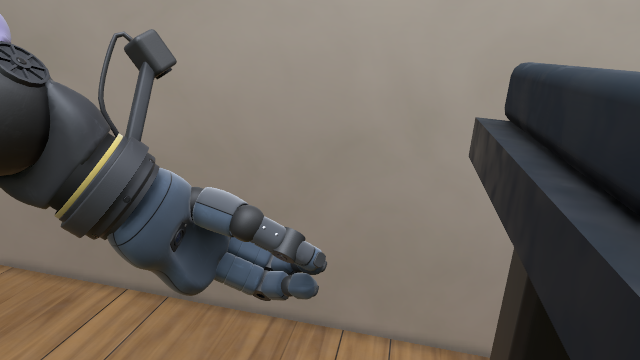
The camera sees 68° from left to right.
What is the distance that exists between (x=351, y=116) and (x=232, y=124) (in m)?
0.31

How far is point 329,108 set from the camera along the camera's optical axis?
1166mm

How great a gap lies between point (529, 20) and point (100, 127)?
101.1 centimetres

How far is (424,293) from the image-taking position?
4.072ft

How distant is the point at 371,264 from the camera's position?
1249mm

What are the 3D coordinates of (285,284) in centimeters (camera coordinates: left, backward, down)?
(2.4, -32.9, 7.2)

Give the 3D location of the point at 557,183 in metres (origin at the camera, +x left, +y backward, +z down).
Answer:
(-0.104, -0.209, 0.002)

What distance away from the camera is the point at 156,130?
126.9 centimetres

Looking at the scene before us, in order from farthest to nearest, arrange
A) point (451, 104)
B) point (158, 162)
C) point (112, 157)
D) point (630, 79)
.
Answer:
point (158, 162)
point (451, 104)
point (112, 157)
point (630, 79)

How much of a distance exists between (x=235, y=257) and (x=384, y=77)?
0.86m

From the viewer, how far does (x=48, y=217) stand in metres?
1.41

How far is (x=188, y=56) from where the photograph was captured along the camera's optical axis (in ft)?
3.94

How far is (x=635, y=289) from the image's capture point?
0.11 meters

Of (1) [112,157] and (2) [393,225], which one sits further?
(2) [393,225]

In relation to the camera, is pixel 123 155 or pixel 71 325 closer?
pixel 123 155

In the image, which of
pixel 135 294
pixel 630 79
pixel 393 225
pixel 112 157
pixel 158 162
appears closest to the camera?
pixel 630 79

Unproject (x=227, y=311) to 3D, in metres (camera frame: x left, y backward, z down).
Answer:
(0.262, -1.351, 0.372)

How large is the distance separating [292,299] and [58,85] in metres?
1.14

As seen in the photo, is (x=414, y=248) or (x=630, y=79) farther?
(x=414, y=248)

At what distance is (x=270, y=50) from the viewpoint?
3.797 feet

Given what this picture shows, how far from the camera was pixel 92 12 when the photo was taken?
1220mm

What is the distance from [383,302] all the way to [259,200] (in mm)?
426

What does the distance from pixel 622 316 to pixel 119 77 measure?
131.8 centimetres
